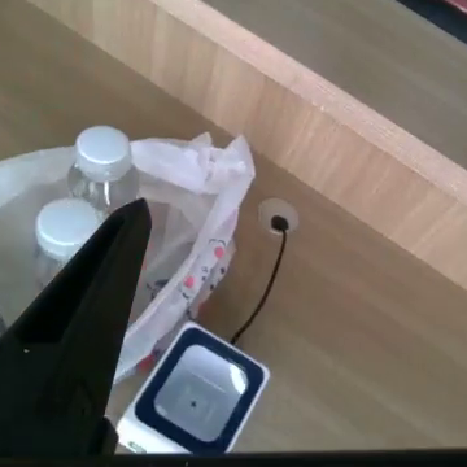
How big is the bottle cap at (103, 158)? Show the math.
Actual size ~ 3.9 cm
Endpoints: (103, 126), (103, 180)
Size in pixels = 180 - 126 = 54 px
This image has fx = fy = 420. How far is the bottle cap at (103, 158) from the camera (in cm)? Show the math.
Depth = focal length * actual size / size in pixels = 420 * 3.9 / 54 = 30.3 cm
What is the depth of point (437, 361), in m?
0.525
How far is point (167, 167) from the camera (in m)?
0.452
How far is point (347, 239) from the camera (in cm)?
58.2
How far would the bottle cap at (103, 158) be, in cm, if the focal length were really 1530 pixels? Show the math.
Depth = focal length * actual size / size in pixels = 1530 * 3.9 / 54 = 110.5 cm
